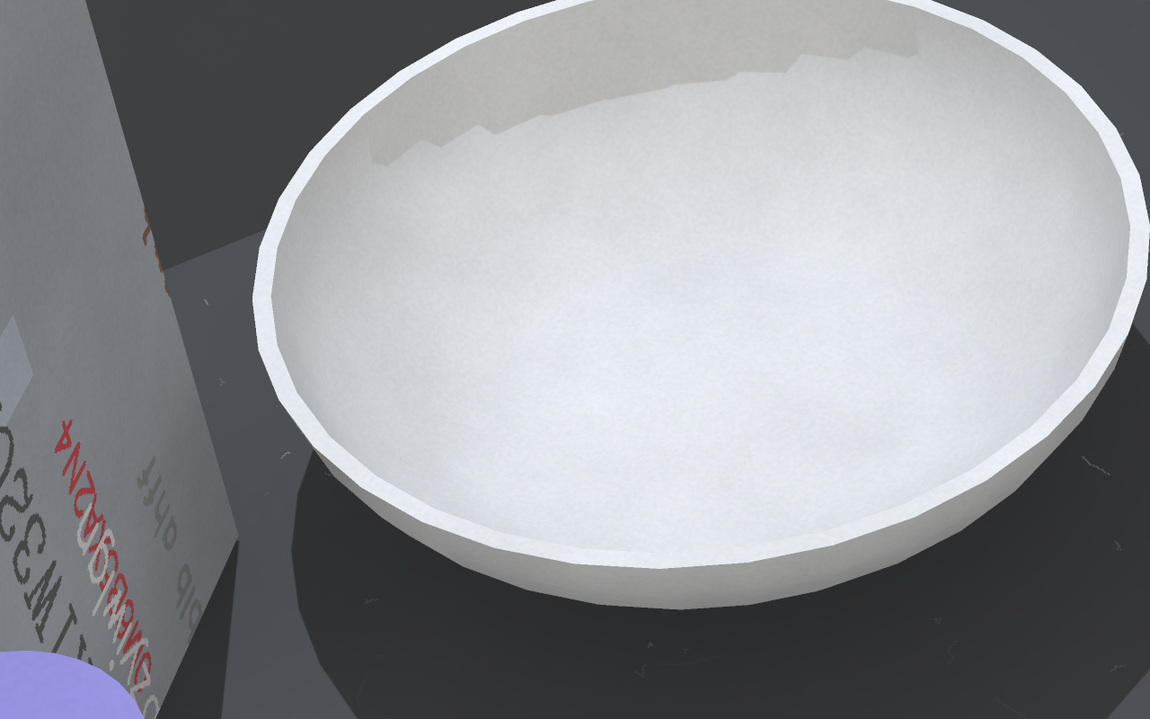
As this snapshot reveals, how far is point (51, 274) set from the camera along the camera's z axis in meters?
0.395

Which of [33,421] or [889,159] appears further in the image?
[889,159]

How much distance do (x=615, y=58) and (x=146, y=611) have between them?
13.6cm

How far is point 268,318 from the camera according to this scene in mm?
453

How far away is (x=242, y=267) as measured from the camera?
0.521 m

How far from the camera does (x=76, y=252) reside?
1.319 feet

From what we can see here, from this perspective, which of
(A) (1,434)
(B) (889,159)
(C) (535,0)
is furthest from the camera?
(C) (535,0)

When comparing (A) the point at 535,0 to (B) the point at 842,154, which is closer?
(B) the point at 842,154

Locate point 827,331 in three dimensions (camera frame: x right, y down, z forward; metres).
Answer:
(0.043, -0.005, 0.485)

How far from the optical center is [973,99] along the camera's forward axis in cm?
48.9

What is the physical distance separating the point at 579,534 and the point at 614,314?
0.052 m

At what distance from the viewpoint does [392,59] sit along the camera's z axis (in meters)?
0.930

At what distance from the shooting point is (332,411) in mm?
457

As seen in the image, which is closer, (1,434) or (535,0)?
(1,434)

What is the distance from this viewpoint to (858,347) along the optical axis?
18.95 inches

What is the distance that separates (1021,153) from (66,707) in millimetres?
260

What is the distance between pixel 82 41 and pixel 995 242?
16.3 centimetres

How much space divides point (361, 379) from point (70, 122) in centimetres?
8.9

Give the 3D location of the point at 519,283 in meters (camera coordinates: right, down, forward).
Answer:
(-0.010, -0.013, 0.499)

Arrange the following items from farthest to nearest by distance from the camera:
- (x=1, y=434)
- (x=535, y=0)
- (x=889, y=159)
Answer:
1. (x=535, y=0)
2. (x=889, y=159)
3. (x=1, y=434)

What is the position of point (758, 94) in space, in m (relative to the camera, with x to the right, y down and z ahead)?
(0.032, -0.047, 0.508)

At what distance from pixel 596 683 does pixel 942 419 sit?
7.4cm

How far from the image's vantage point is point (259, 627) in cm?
45.6
